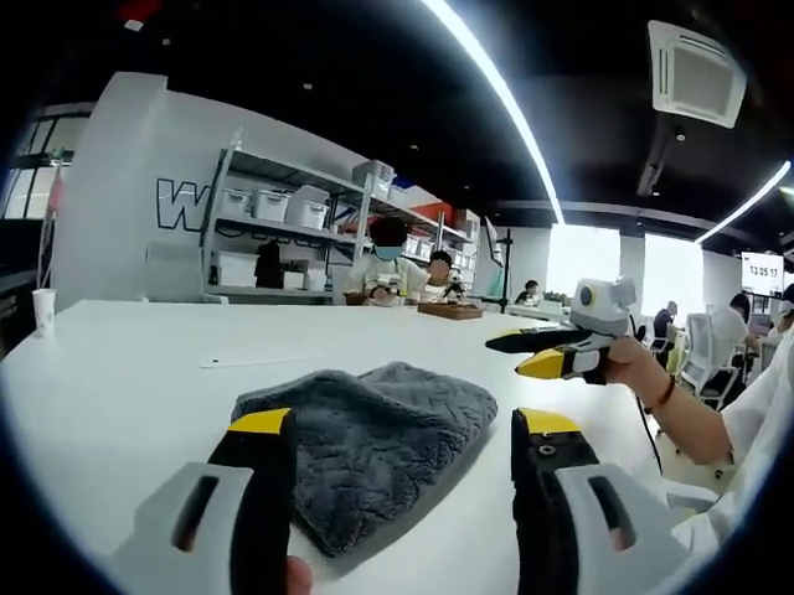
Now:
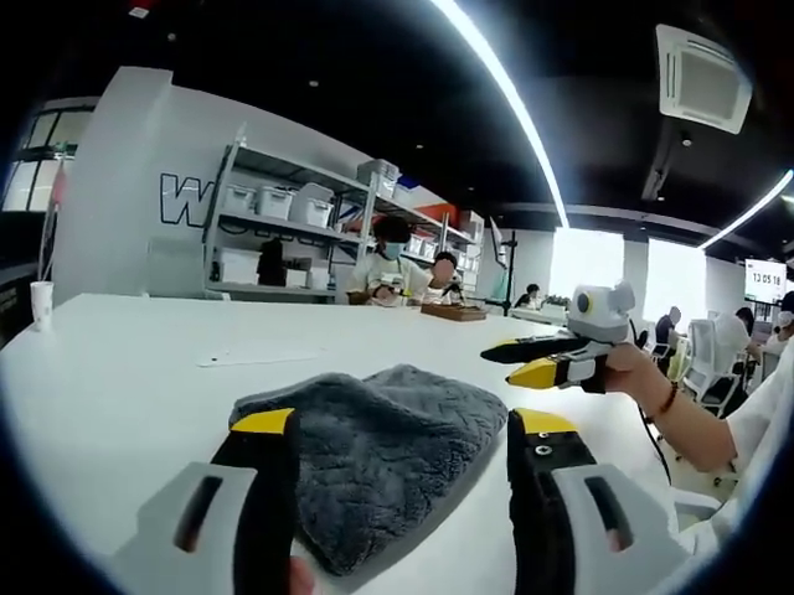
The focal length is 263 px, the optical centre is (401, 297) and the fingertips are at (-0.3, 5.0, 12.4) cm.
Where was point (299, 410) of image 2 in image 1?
[296, 406]
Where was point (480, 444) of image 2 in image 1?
[468, 435]
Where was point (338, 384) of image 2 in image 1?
[332, 380]
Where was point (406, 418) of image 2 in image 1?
[396, 411]
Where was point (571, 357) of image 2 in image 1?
[576, 348]
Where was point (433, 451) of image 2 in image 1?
[422, 441]
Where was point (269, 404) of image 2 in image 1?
[267, 400]
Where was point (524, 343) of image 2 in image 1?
[528, 334]
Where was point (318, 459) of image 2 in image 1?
[314, 449]
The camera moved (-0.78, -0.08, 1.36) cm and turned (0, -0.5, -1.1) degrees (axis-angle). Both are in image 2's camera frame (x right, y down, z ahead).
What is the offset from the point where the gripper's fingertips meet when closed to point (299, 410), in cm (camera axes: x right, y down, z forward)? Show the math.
Match in image 1: (296, 406)
Lens distortion: too large to triangulate
Depth ~ 18.4 cm
Right of the camera ~ -8.1 cm
Down from the camera ~ 9.1 cm
From the fingertips = (right, down, depth) - fingertips = (-8.1, 9.1, 18.4) - (-0.3, 5.0, 12.4) = (-7.8, 4.1, 6.0) cm
Is that point where the fingertips would close? no
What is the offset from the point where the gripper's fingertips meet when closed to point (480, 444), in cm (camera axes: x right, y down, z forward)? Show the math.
Match in image 1: (468, 435)
Lens distortion: too large to triangulate
Depth ~ 18.5 cm
Right of the camera ~ 6.5 cm
Down from the camera ~ 12.2 cm
From the fingertips = (right, down, depth) - fingertips = (6.5, 12.2, 18.5) - (-0.3, 5.0, 12.4) = (6.8, 7.2, 6.1) cm
Is that point where the fingertips would close? no
